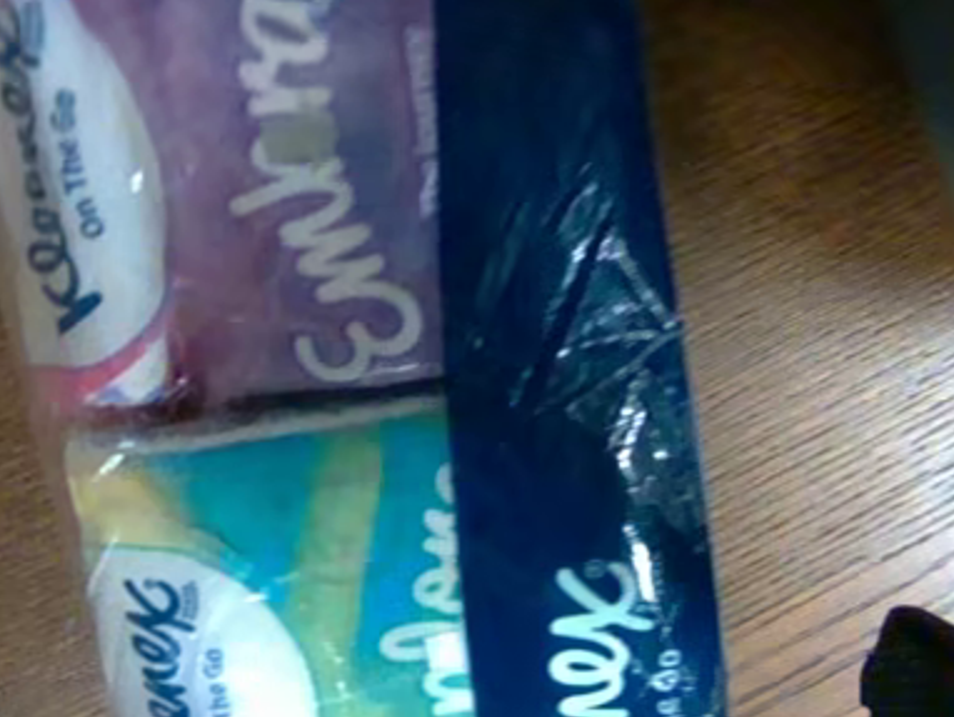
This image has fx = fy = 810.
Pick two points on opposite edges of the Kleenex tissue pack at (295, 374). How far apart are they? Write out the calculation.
Real size ≈ 6.7 cm
Edge pixels: (36, 410), (677, 322)
Size in the image = √((677 − 36)² + (410 − 322)²) = 647 px
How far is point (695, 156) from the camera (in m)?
0.14
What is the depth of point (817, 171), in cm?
14.0
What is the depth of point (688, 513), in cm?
8.9
